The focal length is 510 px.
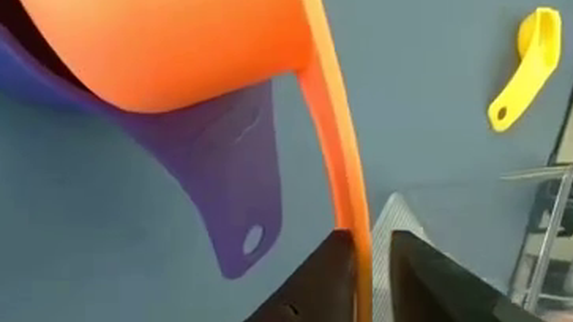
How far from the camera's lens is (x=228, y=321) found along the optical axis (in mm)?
223

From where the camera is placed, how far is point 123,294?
0.622ft

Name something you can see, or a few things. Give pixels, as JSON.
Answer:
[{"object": "purple measuring cup", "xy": [5, 48]}]

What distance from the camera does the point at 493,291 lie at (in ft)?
0.241

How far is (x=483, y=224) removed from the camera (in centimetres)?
38.9

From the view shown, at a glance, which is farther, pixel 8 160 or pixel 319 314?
pixel 8 160

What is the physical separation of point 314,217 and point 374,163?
5.6 cm

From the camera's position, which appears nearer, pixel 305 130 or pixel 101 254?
pixel 101 254

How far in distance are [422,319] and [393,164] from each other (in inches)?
9.00

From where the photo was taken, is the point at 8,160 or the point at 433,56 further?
the point at 433,56

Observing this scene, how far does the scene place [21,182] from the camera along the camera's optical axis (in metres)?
0.165

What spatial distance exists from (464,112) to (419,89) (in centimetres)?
6.3

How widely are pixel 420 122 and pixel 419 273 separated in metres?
0.253

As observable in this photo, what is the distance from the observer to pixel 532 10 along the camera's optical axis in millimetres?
446

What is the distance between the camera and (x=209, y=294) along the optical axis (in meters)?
0.215

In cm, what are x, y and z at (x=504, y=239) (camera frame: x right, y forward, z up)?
(18.5, 42.0, -6.6)

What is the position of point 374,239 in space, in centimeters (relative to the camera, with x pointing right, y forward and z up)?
(5.0, 28.5, -4.4)

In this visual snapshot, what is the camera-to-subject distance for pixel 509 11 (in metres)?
0.410
